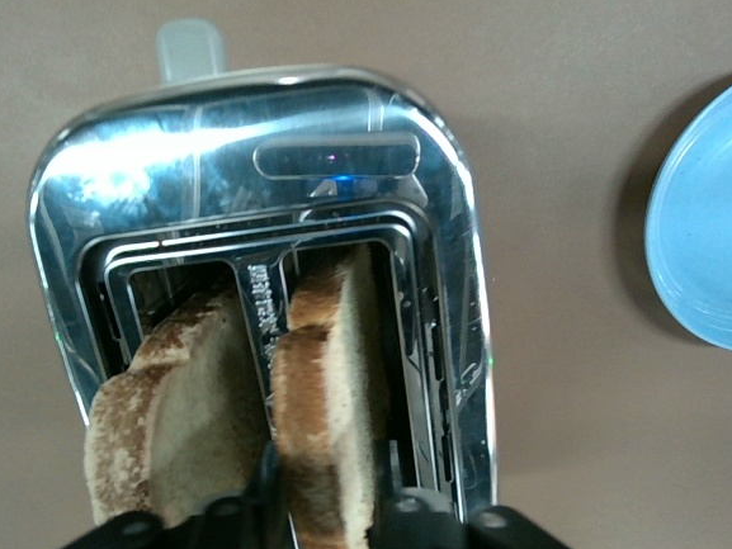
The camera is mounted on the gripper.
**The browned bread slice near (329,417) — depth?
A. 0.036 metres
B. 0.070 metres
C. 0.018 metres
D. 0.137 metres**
D

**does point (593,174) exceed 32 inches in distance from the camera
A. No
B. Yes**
A

